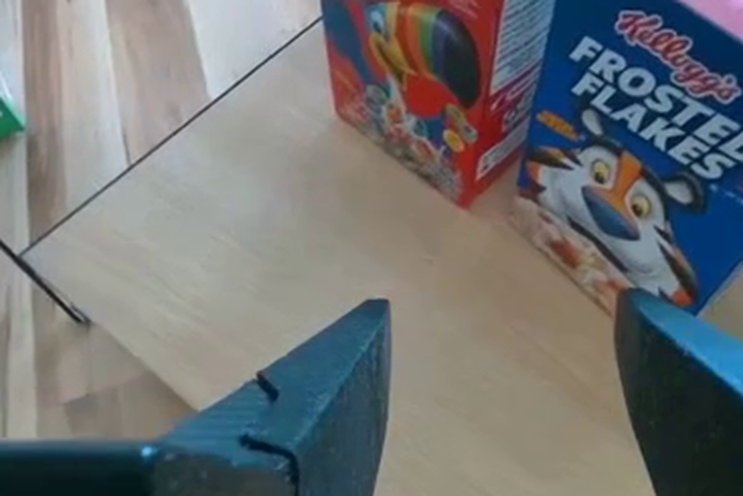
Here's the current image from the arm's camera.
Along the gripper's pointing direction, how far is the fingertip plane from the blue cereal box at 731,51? 3.8 centimeters in the pointing direction.
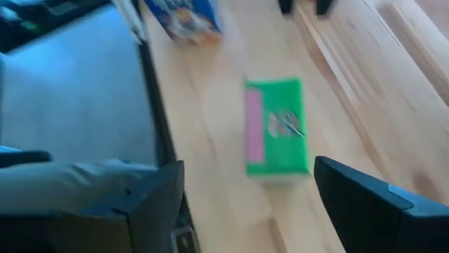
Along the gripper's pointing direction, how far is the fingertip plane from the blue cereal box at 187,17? 22.9 centimeters in the pointing direction.
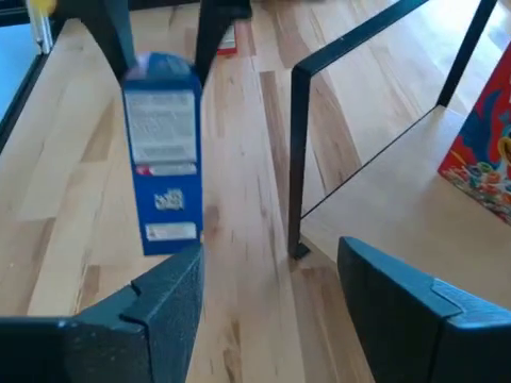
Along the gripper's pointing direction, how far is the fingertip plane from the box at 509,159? 12.8 centimeters in the pointing direction.
